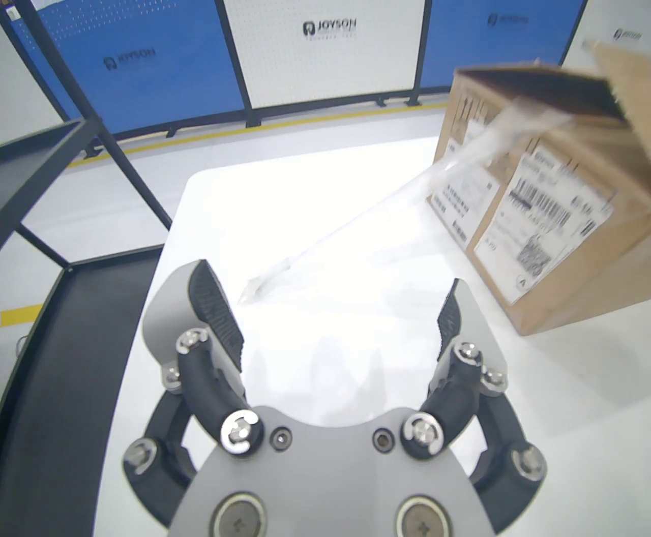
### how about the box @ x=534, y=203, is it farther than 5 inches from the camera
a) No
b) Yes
b) Yes

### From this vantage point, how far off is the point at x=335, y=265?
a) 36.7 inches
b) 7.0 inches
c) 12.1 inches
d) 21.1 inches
c) 12.1 inches

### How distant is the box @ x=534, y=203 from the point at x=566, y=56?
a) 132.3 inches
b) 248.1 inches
a) 132.3 inches

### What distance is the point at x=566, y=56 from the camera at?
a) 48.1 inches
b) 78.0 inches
b) 78.0 inches

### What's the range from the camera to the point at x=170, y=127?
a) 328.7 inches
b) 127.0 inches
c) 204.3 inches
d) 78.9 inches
d) 78.9 inches

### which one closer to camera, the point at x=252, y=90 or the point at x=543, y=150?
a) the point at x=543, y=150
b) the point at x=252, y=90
a) the point at x=543, y=150

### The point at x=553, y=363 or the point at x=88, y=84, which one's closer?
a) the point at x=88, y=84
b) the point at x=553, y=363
b) the point at x=553, y=363

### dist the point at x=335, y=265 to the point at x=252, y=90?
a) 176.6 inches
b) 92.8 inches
b) 92.8 inches

